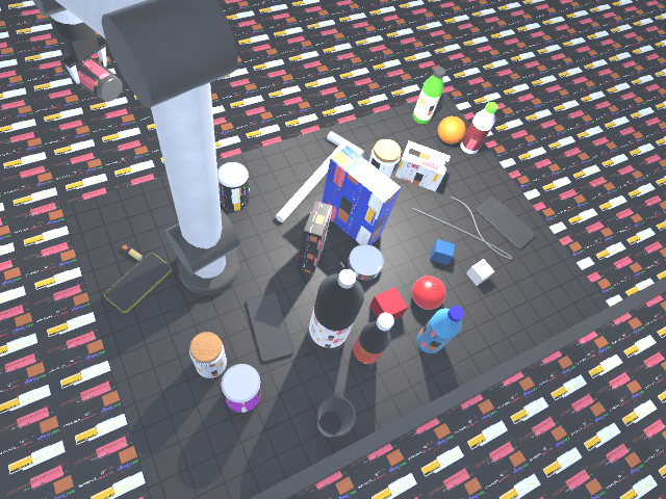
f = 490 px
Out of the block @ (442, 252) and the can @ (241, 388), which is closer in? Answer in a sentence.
Between the can @ (241, 388) and the block @ (442, 252), the nearer to the camera turns out to be the can.
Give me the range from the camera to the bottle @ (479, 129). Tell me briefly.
The depth of the bottle @ (479, 129) is 53.1 in.
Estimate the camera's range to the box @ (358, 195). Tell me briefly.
The box @ (358, 195) sits 43.5 in from the camera.
